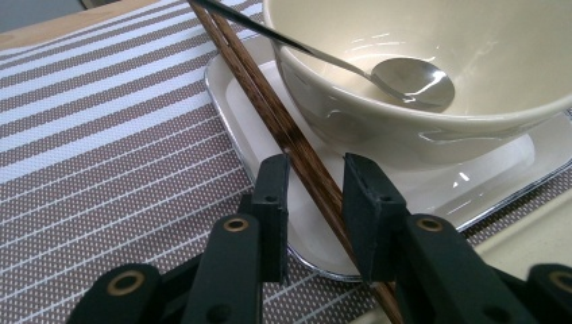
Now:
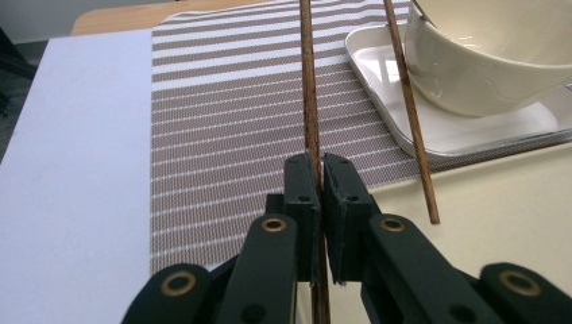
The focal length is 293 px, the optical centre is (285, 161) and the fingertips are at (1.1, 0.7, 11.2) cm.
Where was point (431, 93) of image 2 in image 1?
[340, 148]
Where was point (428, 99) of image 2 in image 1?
[337, 152]
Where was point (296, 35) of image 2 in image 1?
[138, 70]
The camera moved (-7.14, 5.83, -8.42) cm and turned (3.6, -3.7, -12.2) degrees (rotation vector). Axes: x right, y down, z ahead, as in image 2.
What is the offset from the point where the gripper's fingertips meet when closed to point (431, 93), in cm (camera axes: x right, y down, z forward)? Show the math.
In image 1: (340, 148)
Lens distortion: small
Without the rotation = (340, 148) rotated by (-3.6, 3.7, 12.2) degrees = (359, 180)
Disparity in y = 180 - 93 = 87 px
Pixels from centre = 180 - 161 = 19 px
Depth = (focal length * move down - pixels from centre * move ahead) / disparity = (293 * 5.83 - 19 * (-8.42)) / 87 = (1708.19 - (-159.98)) / 87 = 1868.17 / 87 = 21.5 cm
Right of the camera = (x - centre x) * depth / focal length = (431 - 285) * 21.5 / 293 = 10.7 cm
Down from the camera = (y - centre y) * depth / focal length = (93 - 161) * 21.5 / 293 = -5.0 cm
Offset = (right, down, depth) - fingertips = (10.7, -5.0, 21.5) - (1.1, 0.7, 11.2) = (9.6, -5.7, 10.3) cm
If I closed now, would that point be between the fingertips? no
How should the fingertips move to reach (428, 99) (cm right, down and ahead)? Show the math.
In image 1: (337, 152)
Lens distortion: small
Without the rotation = (337, 152) rotated by (-3.6, 3.7, 12.2) degrees = (355, 184)
Disparity in y = 184 - 99 = 85 px
Pixels from centre = 184 - 161 = 23 px
Depth = (focal length * move down - pixels from centre * move ahead) / disparity = (293 * 5.83 - 23 * (-8.42)) / 85 = (1708.19 - (-193.66)) / 85 = 1901.85 / 85 = 22.4 cm
Right of the camera = (x - centre x) * depth / focal length = (428 - 285) * 22.4 / 293 = 10.9 cm
Down from the camera = (y - centre y) * depth / focal length = (99 - 161) * 22.4 / 293 = -4.7 cm
Offset = (right, down, depth) - fingertips = (10.9, -4.7, 22.4) - (1.1, 0.7, 11.2) = (9.8, -5.4, 11.2) cm
If I closed now, would that point be between the fingertips? no
